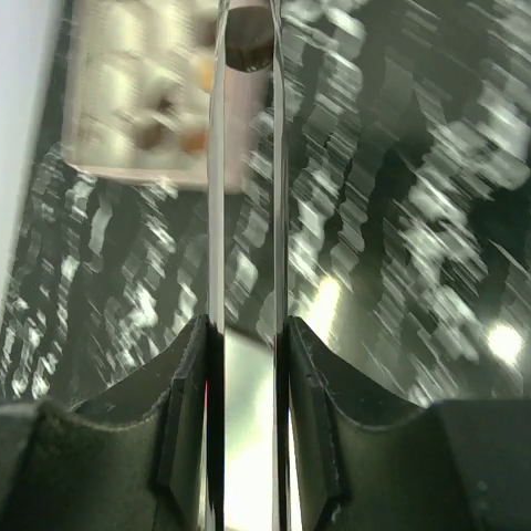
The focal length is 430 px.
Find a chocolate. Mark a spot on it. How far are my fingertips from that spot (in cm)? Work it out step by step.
Where the fingertips would meet: pixel (248, 326), depth ≈ 14.9 cm
Chocolate: pixel (250, 24), depth ≈ 15.0 cm
Ahead = object depth - fingertip depth = 15.0 - 14.9 = 0.1 cm
Right of the fingertips ≈ 0.1 cm
Down from the fingertips ≈ -10.5 cm
Total distance = √(ahead² + right² + down²) = √(0.1² + 0.1² + (-10.5)²) = 10.5 cm
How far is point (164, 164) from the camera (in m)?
0.43
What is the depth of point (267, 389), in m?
0.40
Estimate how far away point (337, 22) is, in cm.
37.2
